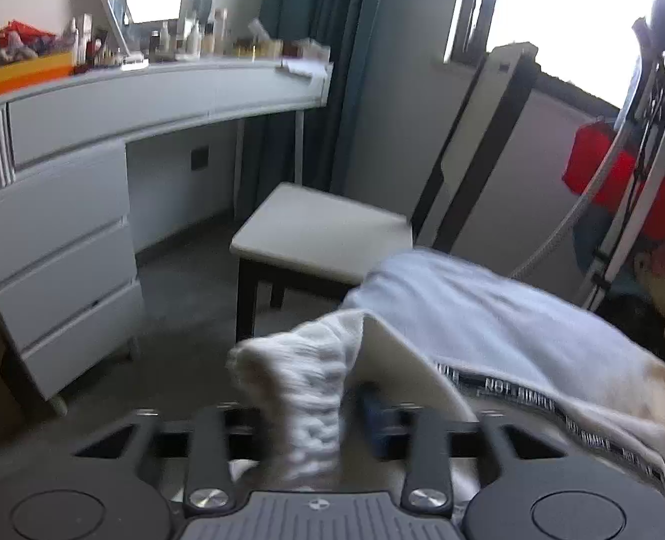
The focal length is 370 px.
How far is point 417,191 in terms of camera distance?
1.477 metres

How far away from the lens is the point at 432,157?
4.552 ft

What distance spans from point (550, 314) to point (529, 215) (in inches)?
44.92

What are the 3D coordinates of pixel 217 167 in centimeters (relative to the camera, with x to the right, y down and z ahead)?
(-48.9, -44.7, 151.9)

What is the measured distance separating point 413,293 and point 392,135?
1285mm

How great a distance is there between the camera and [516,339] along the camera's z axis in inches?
9.13

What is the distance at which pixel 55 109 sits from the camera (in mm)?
485

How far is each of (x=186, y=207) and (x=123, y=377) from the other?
0.776m

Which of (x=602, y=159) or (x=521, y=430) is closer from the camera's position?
(x=521, y=430)

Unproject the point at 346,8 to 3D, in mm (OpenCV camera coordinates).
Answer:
(65, -1006, 1185)

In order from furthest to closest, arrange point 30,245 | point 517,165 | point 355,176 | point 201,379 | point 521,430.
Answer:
point 355,176
point 517,165
point 201,379
point 30,245
point 521,430

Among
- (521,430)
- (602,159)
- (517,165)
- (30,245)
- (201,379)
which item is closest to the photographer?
(521,430)

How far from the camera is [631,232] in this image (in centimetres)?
63.7

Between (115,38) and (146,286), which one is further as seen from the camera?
(146,286)

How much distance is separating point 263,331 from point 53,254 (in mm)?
701

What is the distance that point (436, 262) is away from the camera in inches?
13.20

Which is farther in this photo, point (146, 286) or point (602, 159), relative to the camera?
point (146, 286)

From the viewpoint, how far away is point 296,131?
4.454ft

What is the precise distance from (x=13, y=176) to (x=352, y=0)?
1249mm

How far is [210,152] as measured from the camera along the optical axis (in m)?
1.445

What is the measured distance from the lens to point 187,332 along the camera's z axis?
1122mm

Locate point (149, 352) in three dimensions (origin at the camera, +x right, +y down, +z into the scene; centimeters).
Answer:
(-55.7, 24.6, 102.8)

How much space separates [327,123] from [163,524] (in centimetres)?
149.5
